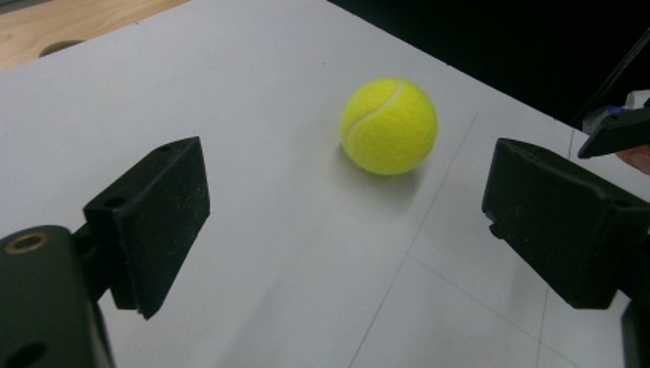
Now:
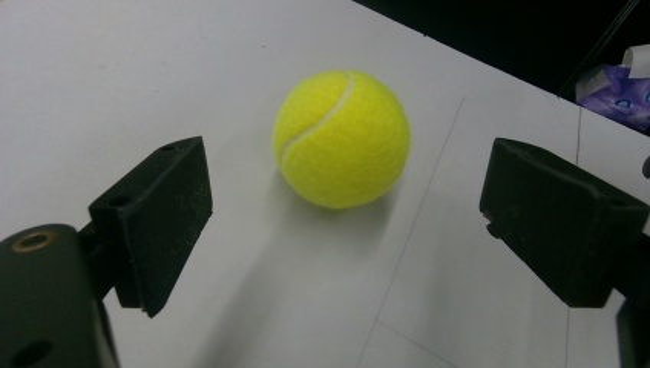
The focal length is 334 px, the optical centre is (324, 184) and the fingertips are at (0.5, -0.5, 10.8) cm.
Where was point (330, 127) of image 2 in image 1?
[386, 111]
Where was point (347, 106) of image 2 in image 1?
[398, 99]
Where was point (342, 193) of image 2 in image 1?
[390, 159]
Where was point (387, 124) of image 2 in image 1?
[423, 114]
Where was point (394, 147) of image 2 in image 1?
[428, 129]
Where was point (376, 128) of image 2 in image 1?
[416, 114]
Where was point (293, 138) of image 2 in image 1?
[360, 119]
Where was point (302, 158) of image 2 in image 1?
[365, 132]
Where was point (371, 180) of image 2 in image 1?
[411, 150]
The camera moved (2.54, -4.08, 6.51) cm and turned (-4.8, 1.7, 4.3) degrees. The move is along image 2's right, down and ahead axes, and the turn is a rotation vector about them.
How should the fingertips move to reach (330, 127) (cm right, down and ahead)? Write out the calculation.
Same point in image 1: (386, 111)
Lens distortion: small
With the camera's turn undone = (386, 111) rotated by (4.8, -1.7, -4.3) degrees = (370, 77)
Shift in y = 77 - 127 = -50 px
Pixels from centre = 77 - 184 = -107 px
Depth = (focal length · move down - pixels from centre · move ahead) / shift = (334 · (-4.08) - (-107) · 6.51) / (-50) = (-1362.72 - (-696.57)) / (-50) = -666.15 / (-50) = 13.3 cm
Right of the camera = (x - centre x) · depth / focal length = (330 - 324) · 13.3 / 334 = 0.2 cm
Down from the camera = (y - centre y) · depth / focal length = (127 - 184) · 13.3 / 334 = -2.3 cm
From the fingertips = (right, down, depth) - fingertips = (0.2, -2.3, 13.3) - (0.5, -0.5, 10.8) = (-0.3, -1.8, 2.5) cm
Would the fingertips close on that exact spot? no
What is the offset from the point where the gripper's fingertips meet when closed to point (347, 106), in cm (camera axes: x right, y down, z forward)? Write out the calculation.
Same point in image 1: (398, 99)
Lens distortion: small
With the camera's turn undone = (398, 99) rotated by (4.8, -1.7, -4.3) degrees = (382, 64)
Shift in y = 64 - 106 = -42 px
Pixels from centre = 64 - 184 = -120 px
Depth = (focal length · move down - pixels from centre · move ahead) / shift = (334 · (-4.08) - (-120) · 6.51) / (-42) = (-1362.72 - (-781.2)) / (-42) = -581.52 / (-42) = 13.8 cm
Right of the camera = (x - centre x) · depth / focal length = (347 - 324) · 13.8 / 334 = 1.0 cm
Down from the camera = (y - centre y) · depth / focal length = (106 - 184) · 13.8 / 334 = -3.2 cm
From the fingertips = (right, down, depth) - fingertips = (1.0, -3.2, 13.8) - (0.5, -0.5, 10.8) = (0.5, -2.7, 3.0) cm
Would the fingertips close on that exact spot? no
